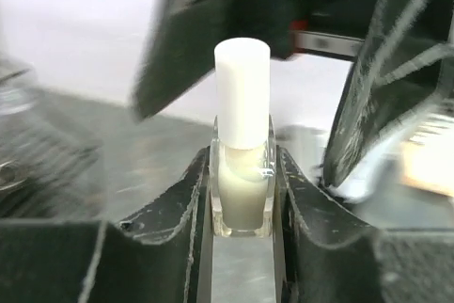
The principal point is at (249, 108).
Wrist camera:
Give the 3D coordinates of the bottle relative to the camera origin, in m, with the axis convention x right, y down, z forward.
(-0.002, 0.011, 0.111)

